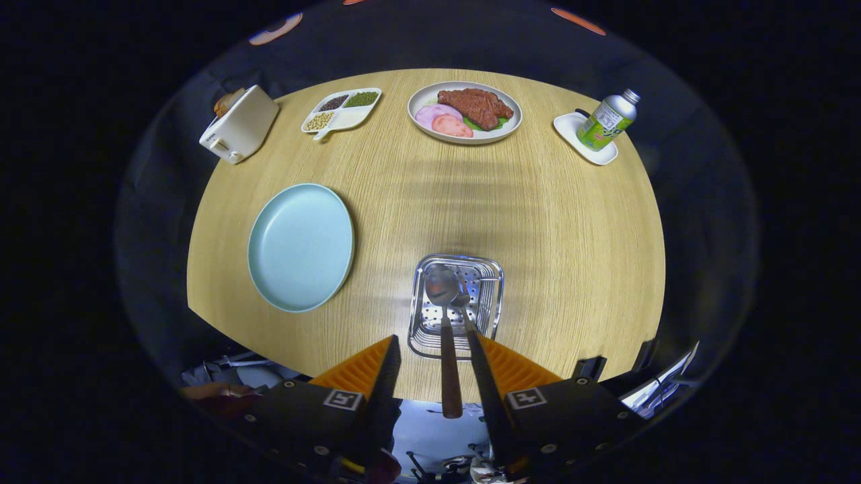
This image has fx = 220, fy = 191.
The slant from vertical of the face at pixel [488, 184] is 90 degrees.
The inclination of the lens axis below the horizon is 77 degrees.
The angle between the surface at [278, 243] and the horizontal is 5 degrees.
